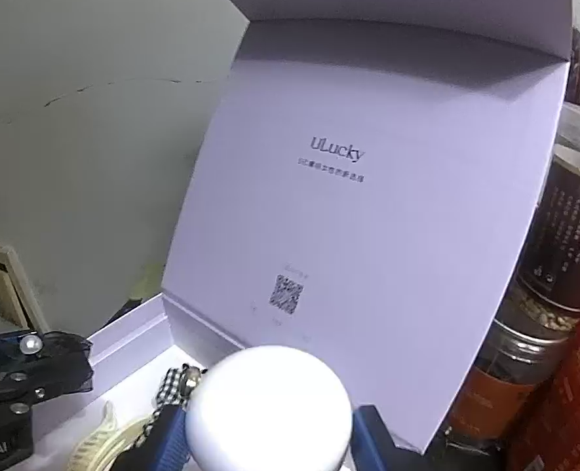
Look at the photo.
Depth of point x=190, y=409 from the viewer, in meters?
~0.105 meters
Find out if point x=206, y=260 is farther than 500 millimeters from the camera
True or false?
false
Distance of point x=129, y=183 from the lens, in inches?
~18.8 inches
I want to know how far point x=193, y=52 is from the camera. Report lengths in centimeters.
~37.1 centimeters
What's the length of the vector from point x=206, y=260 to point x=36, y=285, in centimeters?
~61.8 centimeters
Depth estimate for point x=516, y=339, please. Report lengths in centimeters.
~19.6 centimeters
